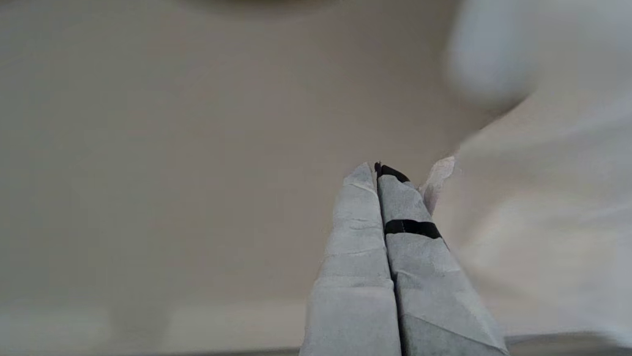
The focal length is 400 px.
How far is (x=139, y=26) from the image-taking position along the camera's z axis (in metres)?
0.424

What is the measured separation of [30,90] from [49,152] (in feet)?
0.262

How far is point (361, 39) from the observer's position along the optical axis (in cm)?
39.9

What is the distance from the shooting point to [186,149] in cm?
35.6

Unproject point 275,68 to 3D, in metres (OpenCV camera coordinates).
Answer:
(-0.038, -0.106, 0.390)

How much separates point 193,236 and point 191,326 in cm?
6.9

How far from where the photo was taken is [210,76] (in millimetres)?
389

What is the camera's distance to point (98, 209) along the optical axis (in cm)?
32.0

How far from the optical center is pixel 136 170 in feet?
1.142

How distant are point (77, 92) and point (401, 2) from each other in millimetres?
332

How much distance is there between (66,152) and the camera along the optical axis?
0.356 meters

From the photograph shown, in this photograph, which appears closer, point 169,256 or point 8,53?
point 169,256

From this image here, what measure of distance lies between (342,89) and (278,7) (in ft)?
0.431

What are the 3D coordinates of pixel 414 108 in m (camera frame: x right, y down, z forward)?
(0.091, -0.064, 0.360)

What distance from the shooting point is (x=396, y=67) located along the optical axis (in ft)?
1.241

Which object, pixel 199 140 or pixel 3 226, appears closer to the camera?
pixel 3 226

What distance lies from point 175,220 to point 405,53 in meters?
0.261

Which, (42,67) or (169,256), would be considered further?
(42,67)

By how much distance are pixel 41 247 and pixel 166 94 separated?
0.168 m

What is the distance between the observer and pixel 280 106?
1.212 ft

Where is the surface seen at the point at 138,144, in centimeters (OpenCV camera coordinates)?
(-15.5, -2.9, 36.0)
